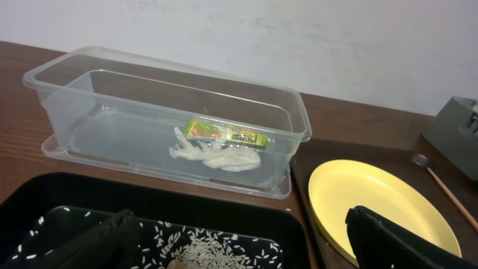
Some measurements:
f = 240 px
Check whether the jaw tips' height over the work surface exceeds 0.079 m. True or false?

True

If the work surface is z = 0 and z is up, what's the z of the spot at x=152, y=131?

0.064 m

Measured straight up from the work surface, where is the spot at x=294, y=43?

0.114 m

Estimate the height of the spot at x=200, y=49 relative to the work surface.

0.062 m

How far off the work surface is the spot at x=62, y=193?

0.019 m

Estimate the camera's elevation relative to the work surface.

0.235 m

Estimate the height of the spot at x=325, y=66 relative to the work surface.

0.078 m

